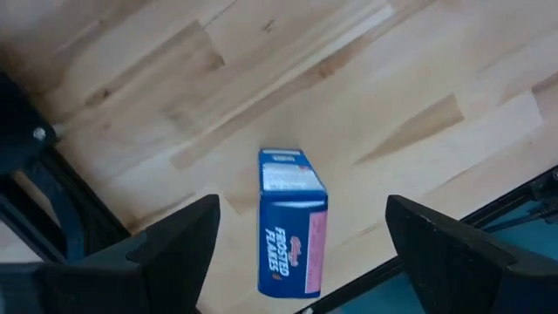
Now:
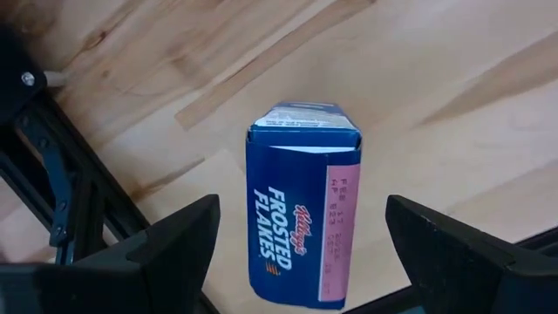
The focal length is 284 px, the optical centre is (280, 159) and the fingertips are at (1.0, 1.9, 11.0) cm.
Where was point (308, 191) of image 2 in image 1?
[298, 228]
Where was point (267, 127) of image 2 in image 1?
[272, 191]
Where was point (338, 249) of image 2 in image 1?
[316, 261]
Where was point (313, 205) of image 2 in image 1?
[302, 236]
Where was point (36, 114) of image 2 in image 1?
[42, 163]
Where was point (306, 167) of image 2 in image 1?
[297, 214]
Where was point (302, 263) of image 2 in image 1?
[295, 271]
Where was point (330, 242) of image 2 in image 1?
[311, 258]
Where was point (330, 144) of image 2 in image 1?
[310, 199]
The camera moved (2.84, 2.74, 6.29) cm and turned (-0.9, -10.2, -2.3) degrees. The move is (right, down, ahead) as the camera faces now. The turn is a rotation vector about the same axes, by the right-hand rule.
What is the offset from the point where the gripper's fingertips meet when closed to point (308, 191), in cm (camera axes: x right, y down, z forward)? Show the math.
Same point in image 1: (298, 228)
Lens distortion: small
Without the rotation = (298, 228) rotated by (0.9, 10.2, 2.3) degrees = (347, 227)
Shift in x = 347 - 308 = 39 px
Pixels from centre = 347 - 280 = 67 px
Depth = (focal length * move right - pixels from centre * move ahead) / shift = (284 * 2.84 - 67 * 6.29) / 39 = (806.56 - 421.43) / 39 = 385.13 / 39 = 9.9 cm
Right of the camera = (x - centre x) * depth / focal length = (308 - 280) * 9.9 / 284 = 1.0 cm
Down from the camera = (y - centre y) * depth / focal length = (191 - 159) * 9.9 / 284 = 1.1 cm
From the fingertips = (right, down, depth) - fingertips = (1.0, 1.1, 9.9) - (1.0, 1.9, 11.0) = (0.0, -0.8, -1.1) cm
Between the fingers? maybe
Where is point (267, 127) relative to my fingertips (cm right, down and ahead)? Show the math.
Same point in image 1: (272, 191)
Lens distortion: small
Without the rotation = (272, 191) rotated by (0.9, 10.2, 2.3) degrees = (322, 187)
Shift in y = 187 - 127 = 60 px
Pixels from centre = 187 - 159 = 28 px
Depth = (focal length * move down - pixels from centre * move ahead) / shift = (284 * 2.74 - 28 * 6.29) / 60 = (778.16 - 176.12) / 60 = 602.04 / 60 = 10.0 cm
Right of the camera = (x - centre x) * depth / focal length = (267 - 280) * 10.0 / 284 = -0.5 cm
Down from the camera = (y - centre y) * depth / focal length = (127 - 159) * 10.0 / 284 = -1.1 cm
From the fingertips = (right, down, depth) - fingertips = (-0.5, -1.1, 10.0) - (1.0, 1.9, 11.0) = (-1.5, -3.0, -1.0) cm
Between the fingers? no
